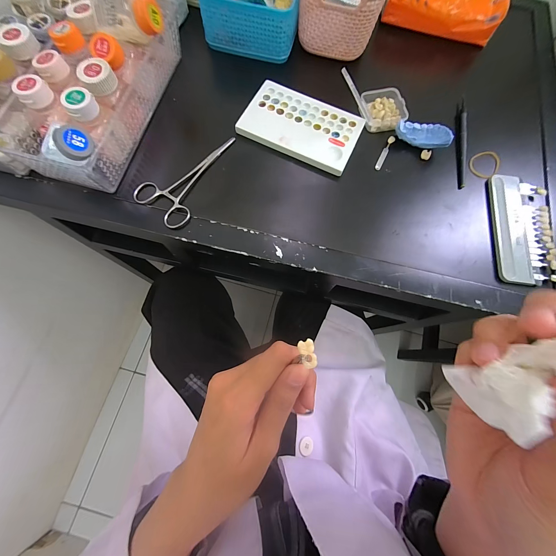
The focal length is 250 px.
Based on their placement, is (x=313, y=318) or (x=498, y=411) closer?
(x=498, y=411)

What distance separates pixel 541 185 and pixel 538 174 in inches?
0.69

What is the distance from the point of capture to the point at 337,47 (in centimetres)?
36.6

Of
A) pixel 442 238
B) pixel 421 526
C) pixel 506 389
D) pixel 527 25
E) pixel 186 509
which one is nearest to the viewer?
pixel 506 389

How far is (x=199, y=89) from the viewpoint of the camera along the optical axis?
0.384 metres

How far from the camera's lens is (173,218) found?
0.303 m

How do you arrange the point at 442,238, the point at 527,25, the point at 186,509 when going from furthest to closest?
the point at 527,25, the point at 442,238, the point at 186,509

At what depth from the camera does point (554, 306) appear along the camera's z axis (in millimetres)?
111

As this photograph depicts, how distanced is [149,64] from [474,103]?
23.48 inches

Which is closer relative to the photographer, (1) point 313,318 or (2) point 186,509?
(2) point 186,509

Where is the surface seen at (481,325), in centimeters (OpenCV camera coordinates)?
(10.5, 2.5, 13.2)

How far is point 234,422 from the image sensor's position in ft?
0.500

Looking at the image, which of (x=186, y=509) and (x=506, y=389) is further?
(x=186, y=509)

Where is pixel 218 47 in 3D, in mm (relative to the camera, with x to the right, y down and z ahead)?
(-88, -342, 377)

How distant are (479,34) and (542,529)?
591mm

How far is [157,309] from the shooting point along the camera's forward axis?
44.3cm

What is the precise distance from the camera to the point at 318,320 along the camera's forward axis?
419 mm

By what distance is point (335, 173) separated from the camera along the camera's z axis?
329 millimetres

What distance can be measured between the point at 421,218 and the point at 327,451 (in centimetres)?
30.8

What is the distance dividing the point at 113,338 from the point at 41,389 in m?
0.235

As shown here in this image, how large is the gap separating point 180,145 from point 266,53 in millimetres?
183

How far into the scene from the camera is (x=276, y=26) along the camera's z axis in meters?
0.343

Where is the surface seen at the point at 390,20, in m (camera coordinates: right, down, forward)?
(0.175, -0.403, 0.398)
